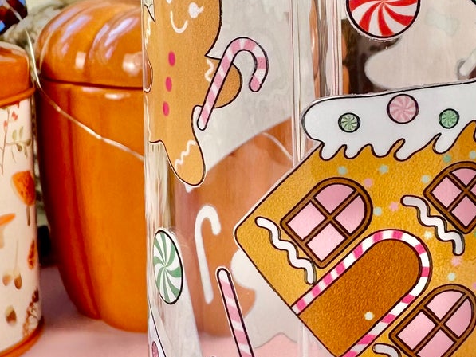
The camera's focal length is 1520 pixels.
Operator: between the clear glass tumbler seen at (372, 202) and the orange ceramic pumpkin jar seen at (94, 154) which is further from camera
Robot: the orange ceramic pumpkin jar
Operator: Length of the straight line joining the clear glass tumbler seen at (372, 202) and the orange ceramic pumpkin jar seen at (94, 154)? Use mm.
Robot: Roughly 168 mm in a straight line.
